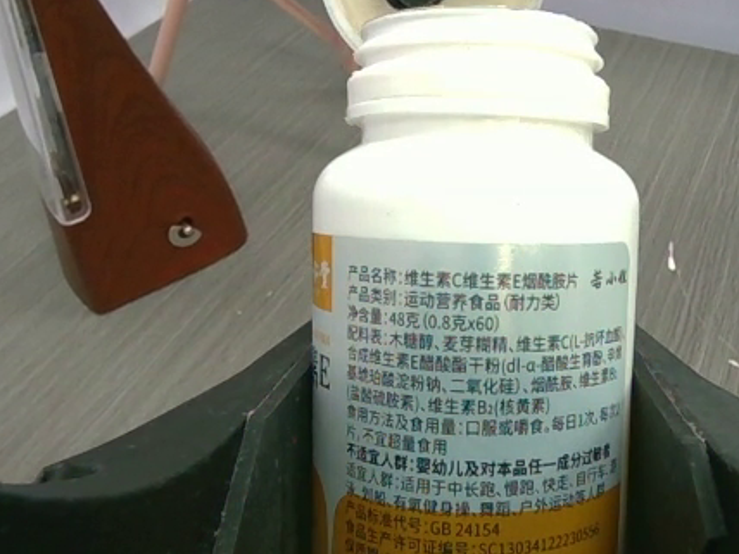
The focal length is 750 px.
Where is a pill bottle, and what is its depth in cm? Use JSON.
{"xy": [479, 223], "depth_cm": 9.2}
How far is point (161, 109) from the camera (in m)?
0.422
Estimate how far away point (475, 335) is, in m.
0.092
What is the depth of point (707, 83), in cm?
64.0
